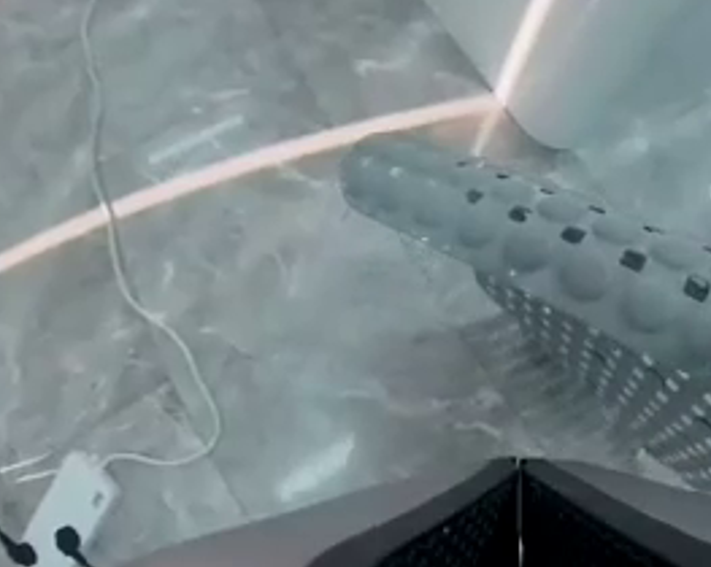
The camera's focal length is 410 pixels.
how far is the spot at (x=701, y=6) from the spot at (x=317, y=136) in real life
Roughly 25.9 inches.
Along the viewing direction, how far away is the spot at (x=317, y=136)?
Roughly 28.7 inches.
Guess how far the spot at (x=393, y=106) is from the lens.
Roughly 29.5 inches.
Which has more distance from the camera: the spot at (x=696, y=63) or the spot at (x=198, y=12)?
The spot at (x=198, y=12).
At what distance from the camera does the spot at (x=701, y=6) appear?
Roughly 14.1 inches.
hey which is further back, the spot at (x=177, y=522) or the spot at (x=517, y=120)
The spot at (x=517, y=120).
